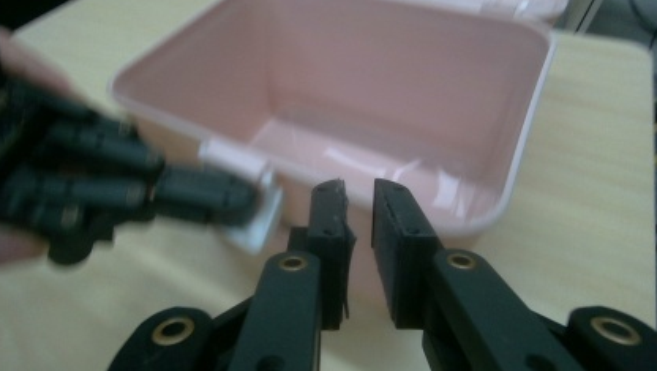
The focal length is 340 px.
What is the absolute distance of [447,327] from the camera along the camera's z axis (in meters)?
0.066

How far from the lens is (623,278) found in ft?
0.763

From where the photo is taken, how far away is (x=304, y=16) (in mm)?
277

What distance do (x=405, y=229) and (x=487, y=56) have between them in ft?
0.664

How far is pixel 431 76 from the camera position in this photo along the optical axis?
10.30 inches

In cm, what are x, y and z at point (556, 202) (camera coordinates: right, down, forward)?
(18.1, 1.4, 27.1)

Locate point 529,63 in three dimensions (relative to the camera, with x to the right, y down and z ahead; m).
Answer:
(0.125, -0.076, 0.212)

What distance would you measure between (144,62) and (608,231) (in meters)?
0.342

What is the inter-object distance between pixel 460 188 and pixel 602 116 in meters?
0.165

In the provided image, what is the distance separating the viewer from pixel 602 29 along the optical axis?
4.592 ft

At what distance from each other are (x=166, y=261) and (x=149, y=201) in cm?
15.0

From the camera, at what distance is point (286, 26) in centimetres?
28.8

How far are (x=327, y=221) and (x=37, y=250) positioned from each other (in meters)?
0.148

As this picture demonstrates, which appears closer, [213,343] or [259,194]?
[213,343]

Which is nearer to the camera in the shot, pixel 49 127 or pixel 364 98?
pixel 49 127

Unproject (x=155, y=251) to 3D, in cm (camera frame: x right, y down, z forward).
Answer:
(-14.1, 5.4, 27.8)

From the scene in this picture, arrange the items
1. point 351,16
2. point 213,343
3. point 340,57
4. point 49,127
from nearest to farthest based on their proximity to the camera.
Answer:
point 213,343 < point 49,127 < point 351,16 < point 340,57

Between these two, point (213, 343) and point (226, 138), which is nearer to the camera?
point (213, 343)

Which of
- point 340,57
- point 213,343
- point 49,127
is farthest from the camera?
point 340,57

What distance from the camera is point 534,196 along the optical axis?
0.276 metres

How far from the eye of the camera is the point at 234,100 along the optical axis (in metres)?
0.290

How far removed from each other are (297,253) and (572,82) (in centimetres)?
39.9

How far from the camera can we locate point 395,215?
83 millimetres
